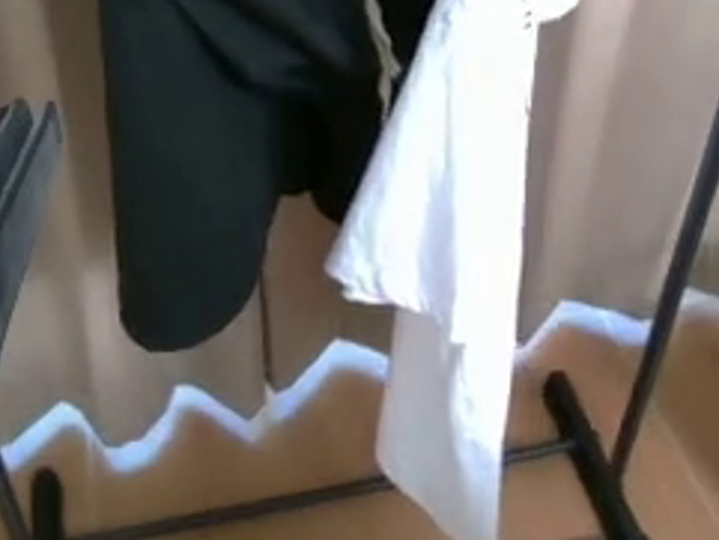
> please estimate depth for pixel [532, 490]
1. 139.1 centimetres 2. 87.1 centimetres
1
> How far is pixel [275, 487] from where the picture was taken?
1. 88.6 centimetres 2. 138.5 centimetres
2
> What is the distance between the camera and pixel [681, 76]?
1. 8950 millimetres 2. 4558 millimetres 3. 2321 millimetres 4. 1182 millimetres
4
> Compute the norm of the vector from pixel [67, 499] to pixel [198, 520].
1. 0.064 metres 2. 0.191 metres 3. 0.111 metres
2
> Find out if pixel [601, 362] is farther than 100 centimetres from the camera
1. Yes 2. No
1
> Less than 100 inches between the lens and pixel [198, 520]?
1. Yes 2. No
1
